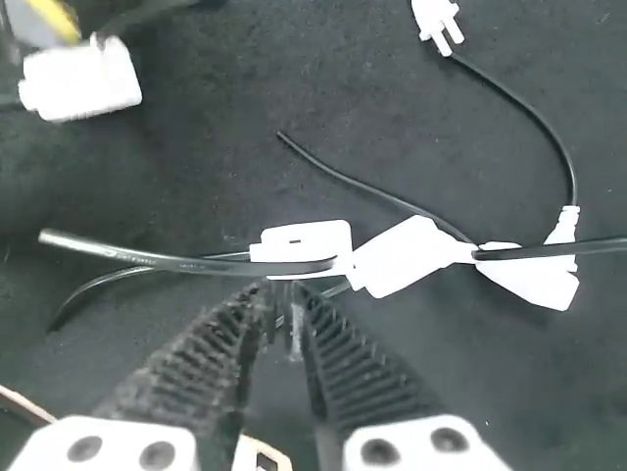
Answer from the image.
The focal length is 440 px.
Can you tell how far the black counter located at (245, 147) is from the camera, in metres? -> Close to 0.251m.
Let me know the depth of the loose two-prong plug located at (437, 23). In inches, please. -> Roughly 9.5in from the viewpoint.
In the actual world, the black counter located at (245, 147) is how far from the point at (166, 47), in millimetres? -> Straight line: 67mm.
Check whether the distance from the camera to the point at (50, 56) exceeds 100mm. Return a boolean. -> true
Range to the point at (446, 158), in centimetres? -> Roughly 26.1cm from the viewpoint.
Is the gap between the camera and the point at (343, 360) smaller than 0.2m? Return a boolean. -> true
